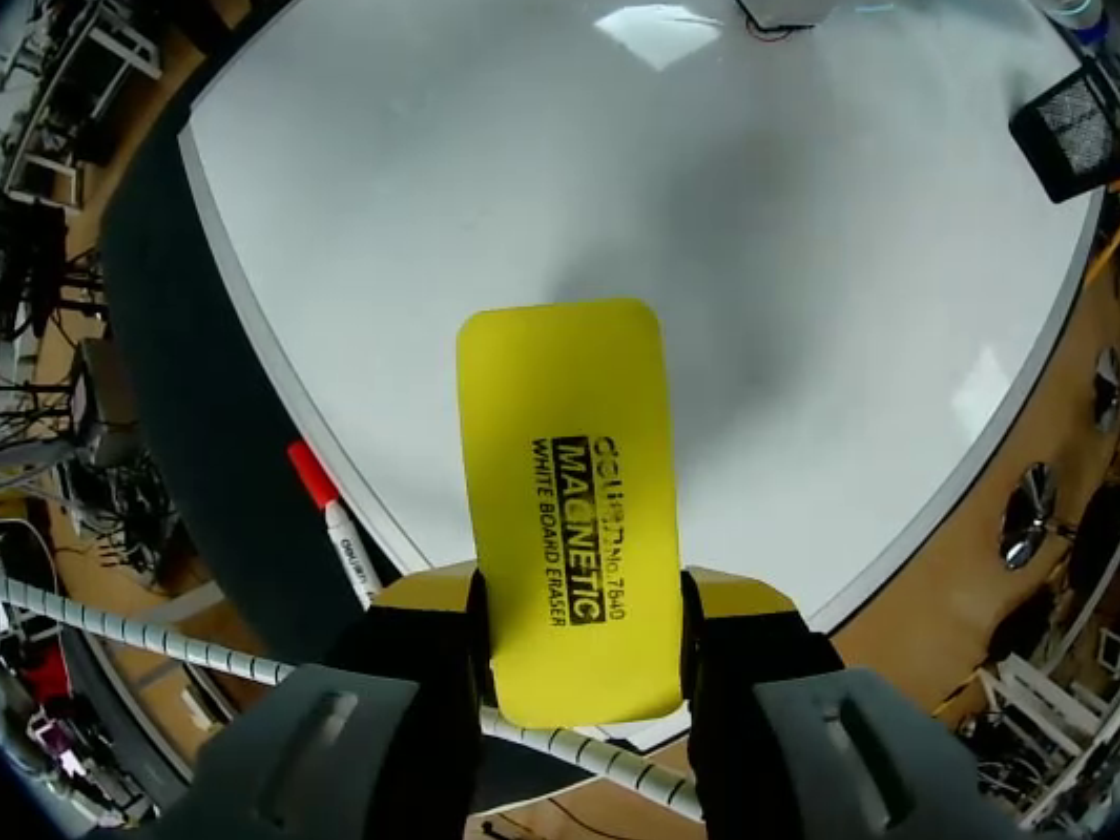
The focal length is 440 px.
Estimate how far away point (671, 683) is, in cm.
8.9
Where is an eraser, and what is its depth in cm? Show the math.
Position in the image: (572, 494)
Opposite edges: (472, 523), (675, 506)
Apparent span = √((675 - 472)² + (523 - 506)²) = 204 px
Physical span ≈ 4.7 cm
Depth = focal length · physical span / apparent span = 440 · 4.7 / 204 = 10.1 cm
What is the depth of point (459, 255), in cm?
19.3
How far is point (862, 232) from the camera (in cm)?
18.0
